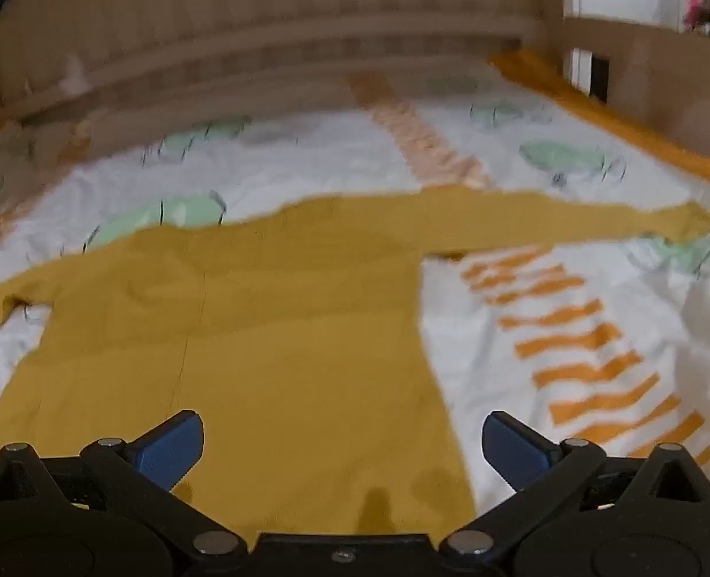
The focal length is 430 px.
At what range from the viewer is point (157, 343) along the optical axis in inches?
14.94

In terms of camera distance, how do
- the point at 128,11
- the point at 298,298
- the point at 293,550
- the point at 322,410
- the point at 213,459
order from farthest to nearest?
the point at 128,11 → the point at 298,298 → the point at 322,410 → the point at 213,459 → the point at 293,550

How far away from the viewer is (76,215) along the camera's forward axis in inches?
29.35

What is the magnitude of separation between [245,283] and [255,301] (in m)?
0.043

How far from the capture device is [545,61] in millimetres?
1100

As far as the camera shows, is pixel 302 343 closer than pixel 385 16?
Yes

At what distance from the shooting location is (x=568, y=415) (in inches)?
10.94

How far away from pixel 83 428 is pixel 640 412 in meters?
0.435

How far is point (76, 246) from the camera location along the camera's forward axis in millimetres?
620

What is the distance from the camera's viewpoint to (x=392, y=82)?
3.590 feet

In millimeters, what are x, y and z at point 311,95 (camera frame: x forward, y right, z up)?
(1118, -119, 540)

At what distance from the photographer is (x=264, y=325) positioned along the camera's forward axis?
39.2 centimetres

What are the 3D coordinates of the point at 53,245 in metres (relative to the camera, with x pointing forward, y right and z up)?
(0.633, -0.537, 0.085)

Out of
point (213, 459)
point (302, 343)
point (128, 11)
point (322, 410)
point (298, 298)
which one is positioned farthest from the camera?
point (128, 11)

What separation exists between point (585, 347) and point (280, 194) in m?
0.529

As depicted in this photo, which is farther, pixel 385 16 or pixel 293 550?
pixel 385 16

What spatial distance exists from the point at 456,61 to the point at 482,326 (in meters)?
1.040

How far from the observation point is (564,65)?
1.022 metres

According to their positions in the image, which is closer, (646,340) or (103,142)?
(646,340)

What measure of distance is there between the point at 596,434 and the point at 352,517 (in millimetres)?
178

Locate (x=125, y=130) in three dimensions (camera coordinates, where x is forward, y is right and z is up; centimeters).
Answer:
(113.8, -70.2, 50.0)

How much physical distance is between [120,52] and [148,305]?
3.558ft

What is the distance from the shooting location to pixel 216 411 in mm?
298
